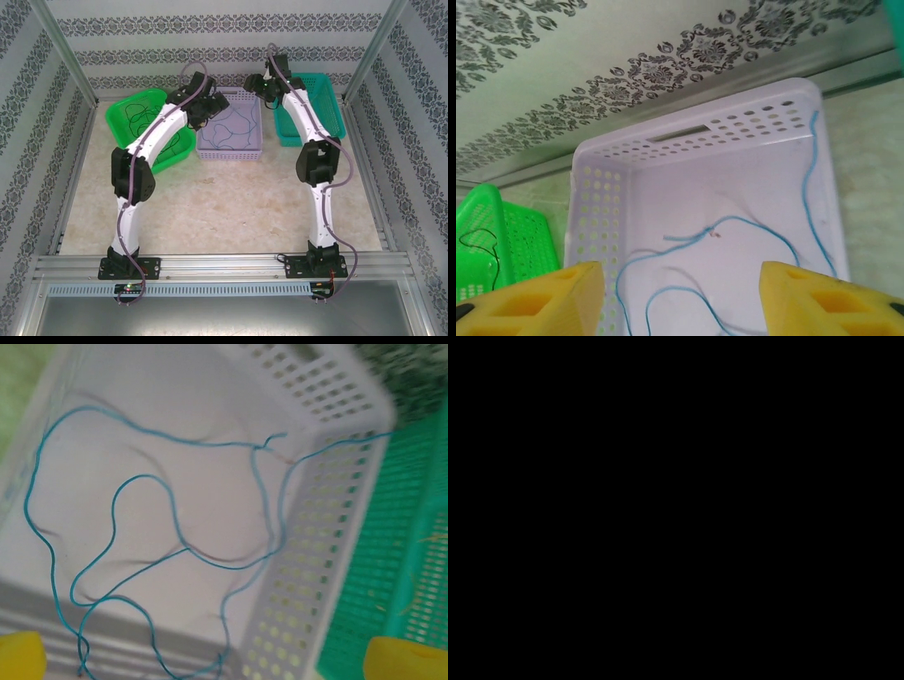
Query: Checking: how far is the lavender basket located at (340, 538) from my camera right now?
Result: Around 28.5 centimeters.
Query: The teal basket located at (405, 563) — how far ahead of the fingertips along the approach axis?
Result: Around 18.0 centimeters.
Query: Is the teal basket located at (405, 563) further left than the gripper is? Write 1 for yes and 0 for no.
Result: 0
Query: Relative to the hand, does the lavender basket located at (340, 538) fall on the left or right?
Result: Right.
